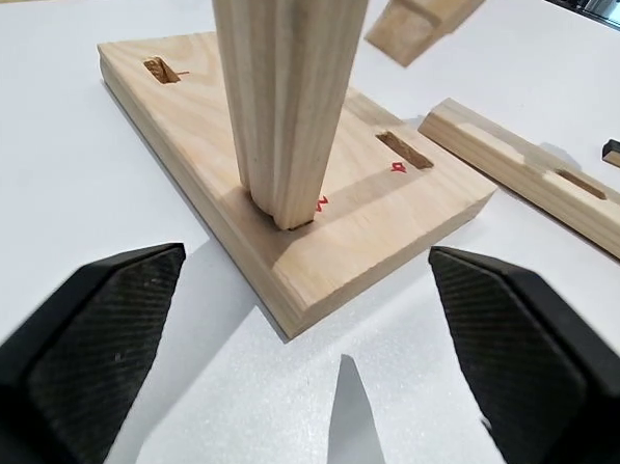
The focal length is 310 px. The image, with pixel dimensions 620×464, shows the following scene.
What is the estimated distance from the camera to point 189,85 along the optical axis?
0.602 feet

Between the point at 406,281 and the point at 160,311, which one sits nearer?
the point at 160,311

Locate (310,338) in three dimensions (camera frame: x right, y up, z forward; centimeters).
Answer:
(0.0, -4.7, 13.5)

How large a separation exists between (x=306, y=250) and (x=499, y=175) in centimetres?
17.5

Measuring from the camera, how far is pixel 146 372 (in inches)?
3.07

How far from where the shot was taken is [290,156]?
9.2cm

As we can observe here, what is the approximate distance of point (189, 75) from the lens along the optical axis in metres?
0.188

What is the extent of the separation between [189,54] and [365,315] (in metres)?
0.191

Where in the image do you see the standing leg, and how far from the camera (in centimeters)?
(290, 103), 7.7 centimeters

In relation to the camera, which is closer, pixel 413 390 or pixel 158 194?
pixel 413 390

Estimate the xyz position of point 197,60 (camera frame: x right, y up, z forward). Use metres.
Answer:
(-0.070, 0.106, 0.201)

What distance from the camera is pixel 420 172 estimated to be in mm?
166

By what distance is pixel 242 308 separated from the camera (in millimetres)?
138

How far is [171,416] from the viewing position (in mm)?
109

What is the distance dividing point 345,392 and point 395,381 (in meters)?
0.022

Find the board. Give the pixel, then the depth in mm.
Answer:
[393,206], 143 mm

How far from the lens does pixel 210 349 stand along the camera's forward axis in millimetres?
125

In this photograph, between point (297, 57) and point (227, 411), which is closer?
point (297, 57)

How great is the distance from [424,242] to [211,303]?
100mm
